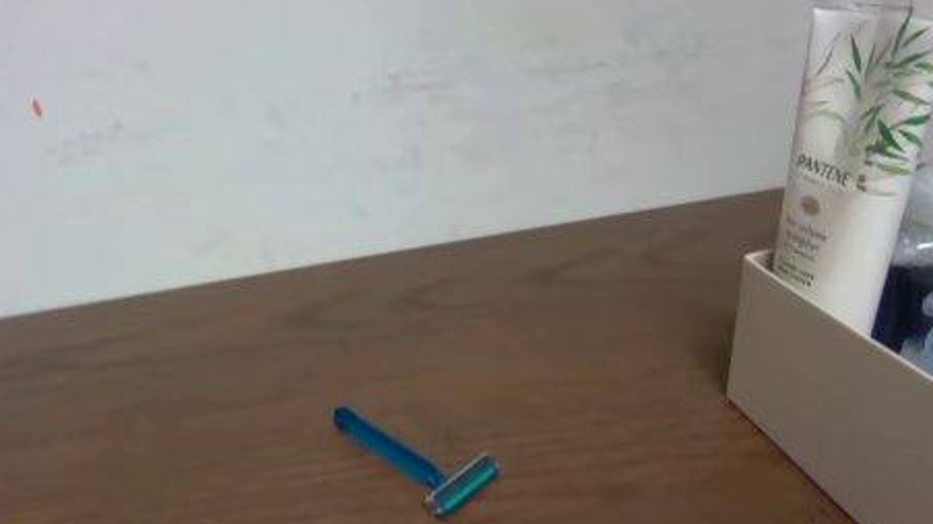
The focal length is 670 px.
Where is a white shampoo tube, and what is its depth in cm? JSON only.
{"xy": [878, 46], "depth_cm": 26.2}
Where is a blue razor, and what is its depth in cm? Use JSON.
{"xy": [457, 489], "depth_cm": 33.7}
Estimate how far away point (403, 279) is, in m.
0.568
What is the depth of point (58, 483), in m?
0.383
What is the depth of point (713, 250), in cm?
55.9
